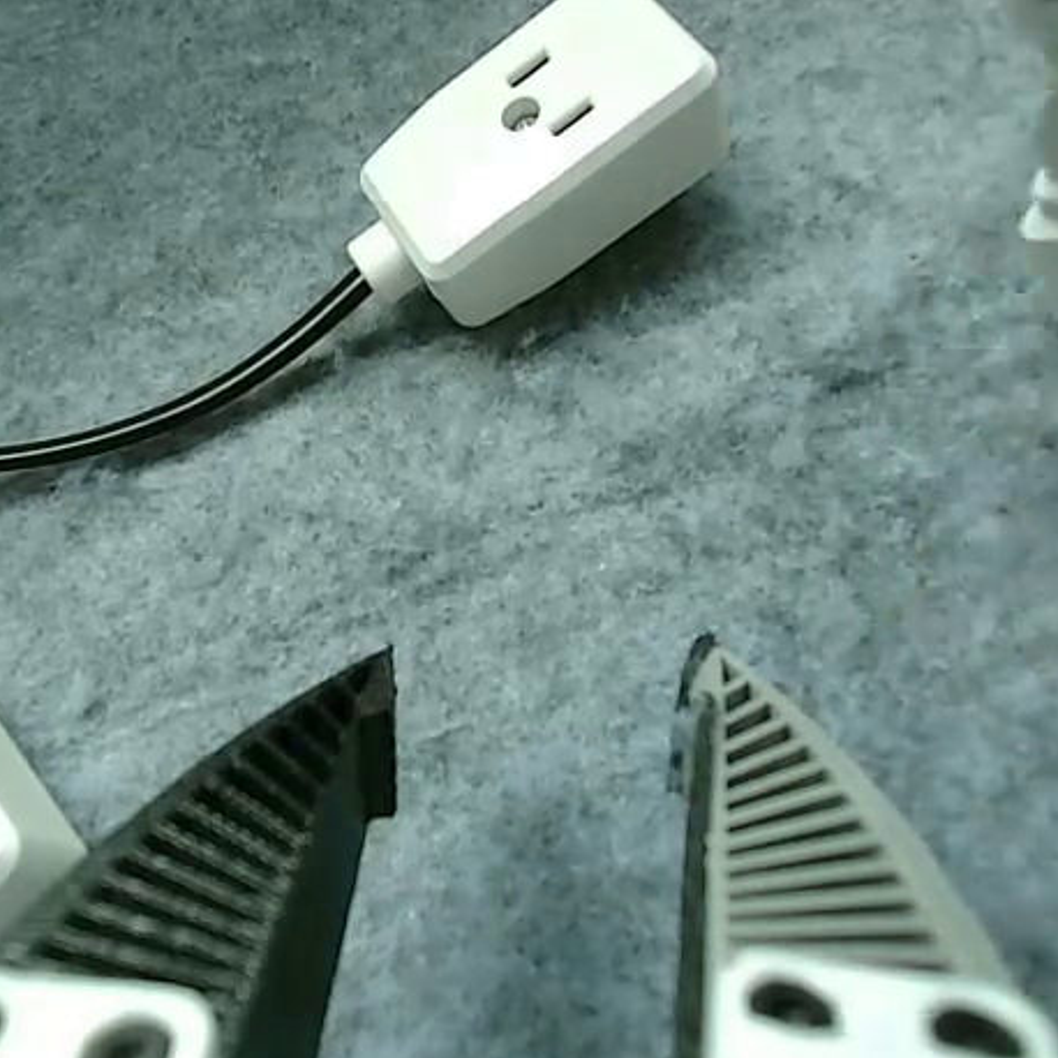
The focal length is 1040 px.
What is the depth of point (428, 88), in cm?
18.2
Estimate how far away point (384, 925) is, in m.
0.130
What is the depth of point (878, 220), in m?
0.154
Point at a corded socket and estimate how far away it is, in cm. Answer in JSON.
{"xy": [546, 144], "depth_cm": 14.5}
